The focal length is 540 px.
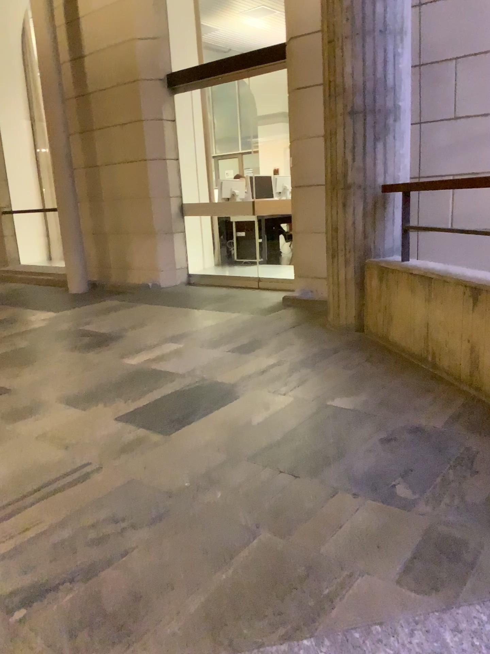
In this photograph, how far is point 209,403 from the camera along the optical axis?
2.50 metres

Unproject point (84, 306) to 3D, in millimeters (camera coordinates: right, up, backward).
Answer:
(-1454, 120, -4949)

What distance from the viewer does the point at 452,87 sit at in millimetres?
3783

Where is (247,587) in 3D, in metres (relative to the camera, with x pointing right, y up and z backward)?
(0.01, -0.64, -1.31)

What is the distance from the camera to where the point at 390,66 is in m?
3.28

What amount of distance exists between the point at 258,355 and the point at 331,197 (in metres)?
1.16

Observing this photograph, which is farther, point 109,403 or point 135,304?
point 135,304

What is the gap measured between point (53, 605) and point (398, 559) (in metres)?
0.85

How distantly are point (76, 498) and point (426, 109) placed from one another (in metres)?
3.55

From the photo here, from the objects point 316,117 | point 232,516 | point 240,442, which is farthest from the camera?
point 316,117

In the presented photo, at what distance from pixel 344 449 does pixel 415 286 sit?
1219 millimetres

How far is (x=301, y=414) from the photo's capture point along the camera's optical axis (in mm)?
2324

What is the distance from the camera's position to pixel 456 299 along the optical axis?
2531 mm

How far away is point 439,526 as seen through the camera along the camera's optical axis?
1.50 meters

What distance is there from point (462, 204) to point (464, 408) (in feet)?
6.31

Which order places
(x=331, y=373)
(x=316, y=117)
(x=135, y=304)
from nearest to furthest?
(x=331, y=373), (x=316, y=117), (x=135, y=304)

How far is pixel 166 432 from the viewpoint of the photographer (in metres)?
2.22

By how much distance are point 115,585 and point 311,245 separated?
3.65 m

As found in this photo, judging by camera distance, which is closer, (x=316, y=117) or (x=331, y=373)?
(x=331, y=373)

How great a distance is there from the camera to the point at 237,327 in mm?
3896

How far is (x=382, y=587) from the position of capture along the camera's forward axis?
128 centimetres

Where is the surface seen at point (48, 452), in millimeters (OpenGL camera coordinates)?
(-752, -509, -2092)

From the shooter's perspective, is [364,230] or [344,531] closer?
[344,531]
